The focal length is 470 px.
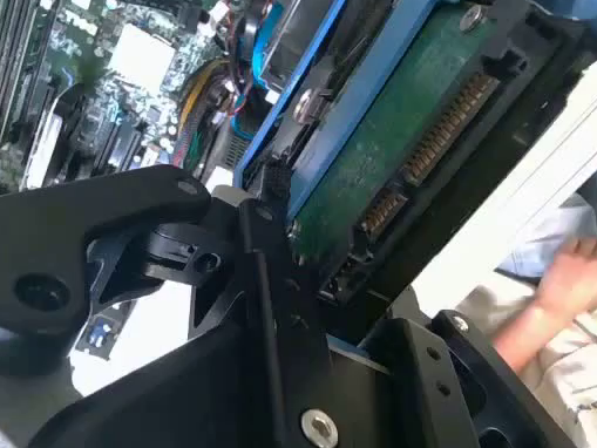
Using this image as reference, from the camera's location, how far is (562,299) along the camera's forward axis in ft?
2.188

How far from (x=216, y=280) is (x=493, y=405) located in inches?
2.70

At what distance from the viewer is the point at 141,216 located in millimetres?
90

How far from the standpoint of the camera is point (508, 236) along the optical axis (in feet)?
1.746

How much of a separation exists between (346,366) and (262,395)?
2.8 cm

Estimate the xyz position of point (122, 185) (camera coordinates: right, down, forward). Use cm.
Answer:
(-3.6, -0.8, 9.3)

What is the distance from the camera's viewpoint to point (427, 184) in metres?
0.095

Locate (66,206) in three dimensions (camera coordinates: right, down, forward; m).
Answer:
(-0.041, -0.003, 0.080)

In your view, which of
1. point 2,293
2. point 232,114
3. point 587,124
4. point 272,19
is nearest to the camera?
point 2,293

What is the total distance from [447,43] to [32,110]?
1.355 feet

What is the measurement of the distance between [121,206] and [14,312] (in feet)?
0.105

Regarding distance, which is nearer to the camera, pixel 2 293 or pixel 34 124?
pixel 2 293

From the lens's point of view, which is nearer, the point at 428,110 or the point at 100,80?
the point at 428,110

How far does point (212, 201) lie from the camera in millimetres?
112

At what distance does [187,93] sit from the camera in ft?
1.131

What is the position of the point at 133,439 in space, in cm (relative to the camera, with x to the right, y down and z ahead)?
(-2.1, 2.7, 5.8)

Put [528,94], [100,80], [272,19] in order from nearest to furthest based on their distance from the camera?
[528,94] → [272,19] → [100,80]

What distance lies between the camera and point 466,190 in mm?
93

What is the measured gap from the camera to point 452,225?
97 mm

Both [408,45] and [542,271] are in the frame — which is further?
[542,271]

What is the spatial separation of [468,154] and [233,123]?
27.1 centimetres

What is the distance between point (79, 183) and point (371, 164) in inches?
2.44

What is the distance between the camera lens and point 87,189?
8.7cm
